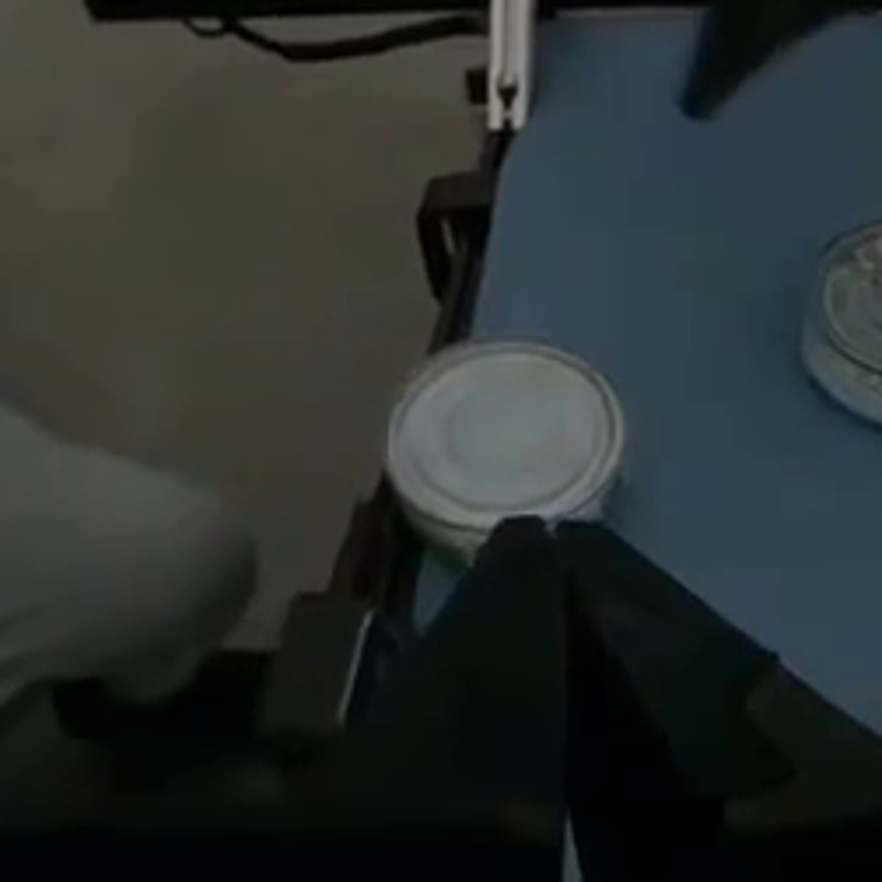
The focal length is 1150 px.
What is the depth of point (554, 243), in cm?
49.0
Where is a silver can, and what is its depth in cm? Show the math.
Location: (502, 442)
Endpoints: (391, 476), (617, 401)
Size in the image = √((617 − 391)² + (476 − 401)²) = 238 px
True size ≈ 8.1 cm
Depth = focal length × true size ÷ size in the image = 1150 × 8.1 ÷ 238 = 39.1 cm
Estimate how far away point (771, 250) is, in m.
0.471
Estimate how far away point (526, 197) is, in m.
0.511
